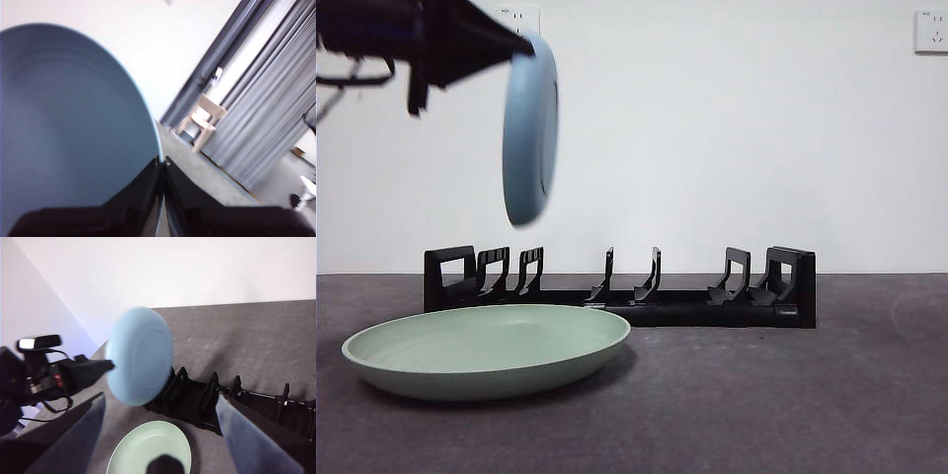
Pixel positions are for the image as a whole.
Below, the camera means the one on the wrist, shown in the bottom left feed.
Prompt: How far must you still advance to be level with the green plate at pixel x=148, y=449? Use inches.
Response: 11.6

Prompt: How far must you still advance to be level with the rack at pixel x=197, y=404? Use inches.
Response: 12.0

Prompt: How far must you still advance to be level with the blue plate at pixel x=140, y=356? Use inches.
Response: 10.4

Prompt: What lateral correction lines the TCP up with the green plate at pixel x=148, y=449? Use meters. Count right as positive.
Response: -0.031

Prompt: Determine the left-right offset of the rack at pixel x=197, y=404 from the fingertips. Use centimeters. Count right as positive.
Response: 8.1

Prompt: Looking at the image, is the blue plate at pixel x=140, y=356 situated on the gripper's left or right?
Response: left

